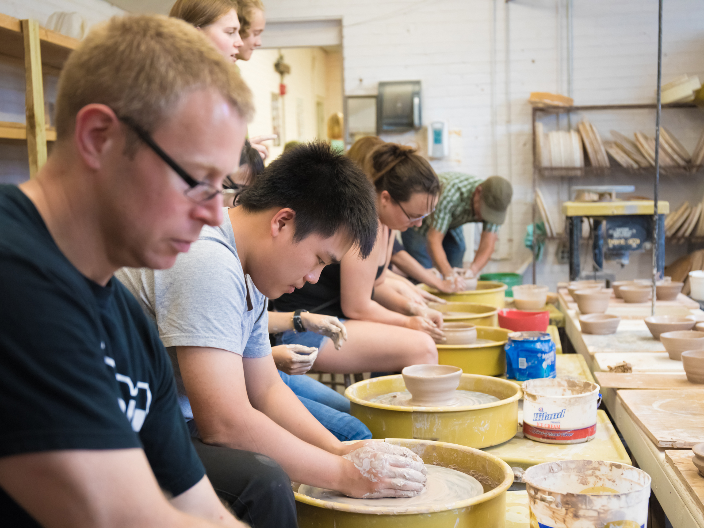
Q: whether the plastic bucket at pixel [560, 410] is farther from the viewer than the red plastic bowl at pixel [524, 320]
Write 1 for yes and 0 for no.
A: 0
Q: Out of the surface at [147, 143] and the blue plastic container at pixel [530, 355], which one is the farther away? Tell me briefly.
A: Farther: the blue plastic container at pixel [530, 355]
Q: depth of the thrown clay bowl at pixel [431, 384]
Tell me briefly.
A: Close to 2.98m.
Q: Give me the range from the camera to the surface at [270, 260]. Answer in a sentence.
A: Its depth is about 2.61m.
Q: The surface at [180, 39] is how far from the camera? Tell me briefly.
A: Roughly 1.87m.
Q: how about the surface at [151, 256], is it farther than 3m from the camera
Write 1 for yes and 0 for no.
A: 0
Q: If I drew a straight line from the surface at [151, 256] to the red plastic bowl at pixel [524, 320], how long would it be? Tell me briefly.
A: ~2.39m
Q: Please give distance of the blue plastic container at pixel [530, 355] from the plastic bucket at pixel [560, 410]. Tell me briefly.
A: Roughly 0.51m.
